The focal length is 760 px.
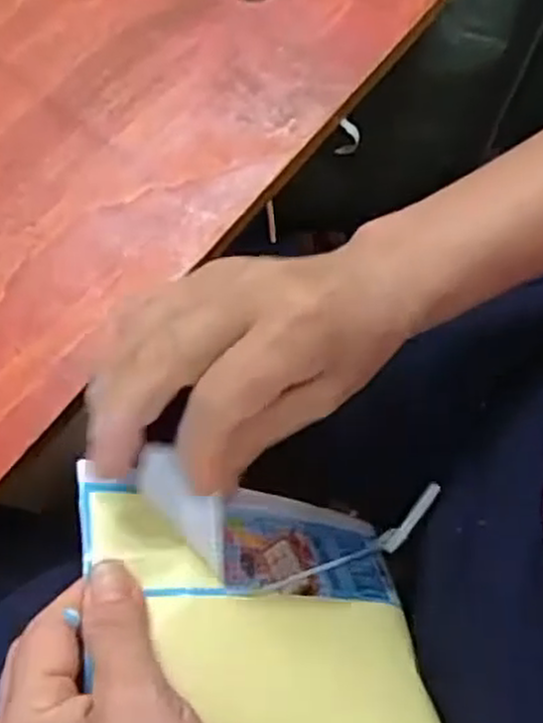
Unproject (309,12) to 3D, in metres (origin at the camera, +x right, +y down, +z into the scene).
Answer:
(0.017, -0.170, 0.382)

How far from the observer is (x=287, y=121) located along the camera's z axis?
36.1 cm

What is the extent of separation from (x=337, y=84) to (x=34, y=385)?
0.20m

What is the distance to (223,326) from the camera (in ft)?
0.83

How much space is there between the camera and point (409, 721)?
32.2 centimetres

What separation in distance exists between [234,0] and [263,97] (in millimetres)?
60

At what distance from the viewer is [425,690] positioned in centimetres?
33.5

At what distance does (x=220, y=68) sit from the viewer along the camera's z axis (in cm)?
36.9

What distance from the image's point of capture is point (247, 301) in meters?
0.26

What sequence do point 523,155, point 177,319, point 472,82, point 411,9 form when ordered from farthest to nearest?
point 472,82 > point 411,9 > point 523,155 > point 177,319

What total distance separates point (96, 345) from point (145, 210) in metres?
0.07

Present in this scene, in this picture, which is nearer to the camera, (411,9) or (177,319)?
(177,319)

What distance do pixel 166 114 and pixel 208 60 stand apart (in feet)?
0.12

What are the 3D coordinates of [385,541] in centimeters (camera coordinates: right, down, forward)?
(5.7, 9.1, 38.6)

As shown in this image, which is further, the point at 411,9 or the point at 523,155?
the point at 411,9

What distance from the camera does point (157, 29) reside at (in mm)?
379

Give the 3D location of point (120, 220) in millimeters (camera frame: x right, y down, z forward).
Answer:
(-69, -63, 343)

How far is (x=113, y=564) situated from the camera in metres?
0.27

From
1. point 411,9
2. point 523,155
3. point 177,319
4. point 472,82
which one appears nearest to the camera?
point 177,319

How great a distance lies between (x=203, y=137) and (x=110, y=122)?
4.5 cm

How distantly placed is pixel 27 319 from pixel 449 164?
81.0 cm

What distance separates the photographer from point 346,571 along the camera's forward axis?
35.0cm
